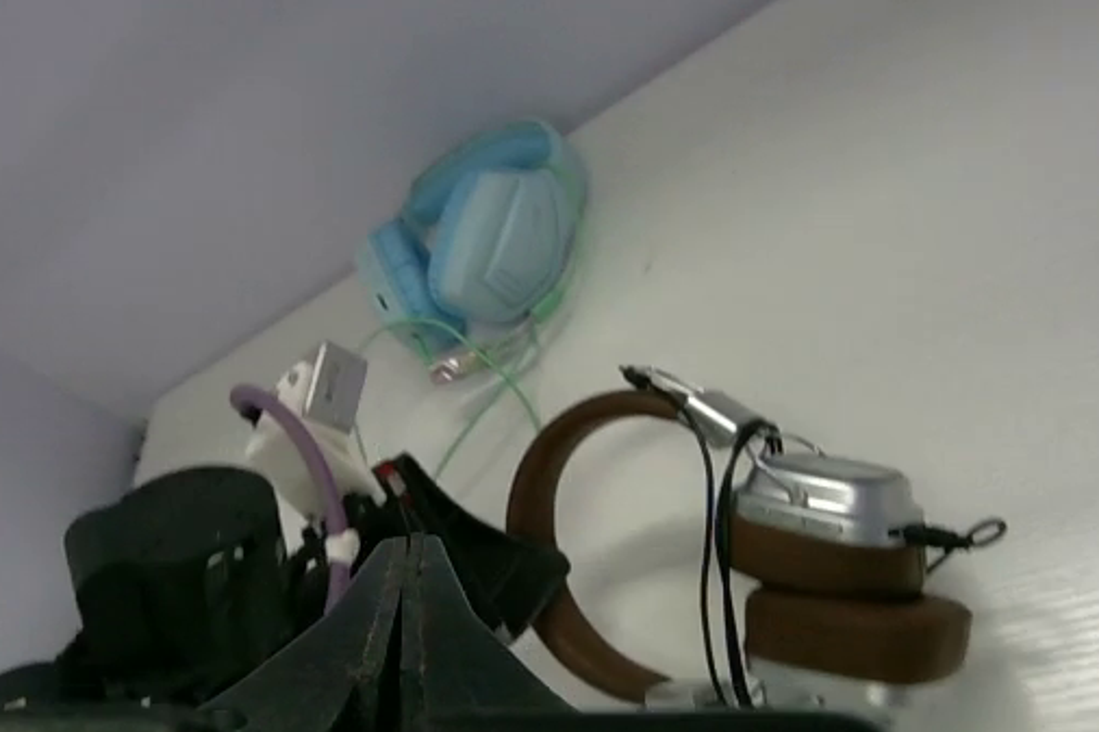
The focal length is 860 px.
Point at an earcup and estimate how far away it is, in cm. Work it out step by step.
Position in the image: (898, 644)
Edge pixels: (855, 679), (858, 601)
Size in pixels = √((858 − 855)² + (679 − 601)²) = 78 px
Physical size ≈ 2.6 cm
Depth = focal length × physical size ÷ size in pixels = 860 × 2.6 ÷ 78 = 28.7 cm
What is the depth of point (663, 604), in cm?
44.9
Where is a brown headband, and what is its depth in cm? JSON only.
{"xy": [563, 628], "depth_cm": 41.5}
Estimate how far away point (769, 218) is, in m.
0.523
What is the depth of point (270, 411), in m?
0.337
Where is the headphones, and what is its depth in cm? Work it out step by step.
Position in the image: (472, 253)
Edge pixels: (363, 280), (586, 199)
Size in pixels = √((586 − 363)² + (280 − 199)²) = 237 px
Physical size ≈ 17.3 cm
Depth = focal length × physical size ÷ size in pixels = 860 × 17.3 ÷ 237 = 62.8 cm
